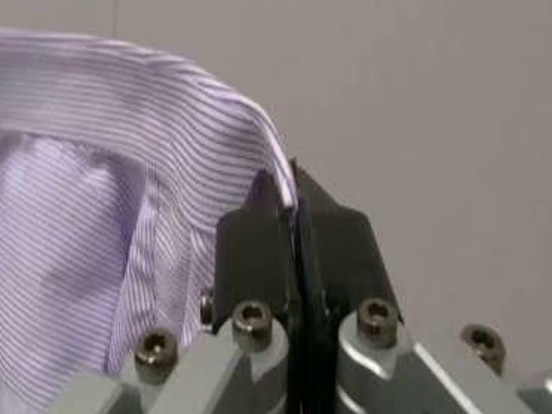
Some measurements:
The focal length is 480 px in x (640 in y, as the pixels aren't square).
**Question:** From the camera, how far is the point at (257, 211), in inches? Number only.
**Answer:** 4.9

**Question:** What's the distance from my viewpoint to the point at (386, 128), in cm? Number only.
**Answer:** 47.0

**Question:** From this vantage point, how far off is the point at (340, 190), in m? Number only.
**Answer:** 0.488

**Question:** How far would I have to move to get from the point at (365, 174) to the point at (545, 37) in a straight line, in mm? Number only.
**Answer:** 174

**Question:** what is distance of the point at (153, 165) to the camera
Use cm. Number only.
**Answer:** 17.3

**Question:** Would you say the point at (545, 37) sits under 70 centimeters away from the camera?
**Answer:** yes

